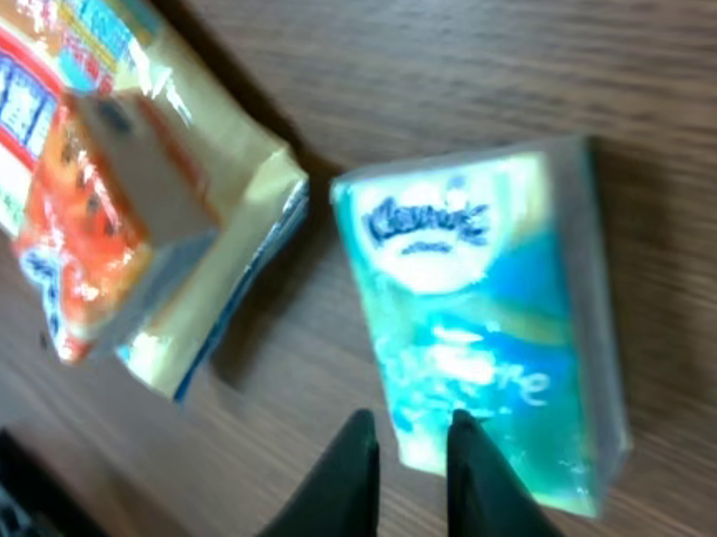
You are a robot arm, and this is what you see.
1. Work out how far left or right the colourful snack packet seen at (24, 27) is from the claw. A rough figure will do. Reply in plain English.
Compared with the fingertips, the colourful snack packet seen at (24, 27) sits off to the side by 13 cm left.
2. Work out how far left or right the teal carton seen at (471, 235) is from the claw. A rough figure will do. Reply in plain English.
Compared with the fingertips, the teal carton sits off to the side by 1 cm right.
3. Up or down in my own frame, to aim at the teal carton? Reply in plain English.
To line up on the teal carton, the camera view shows the gripper should go up.
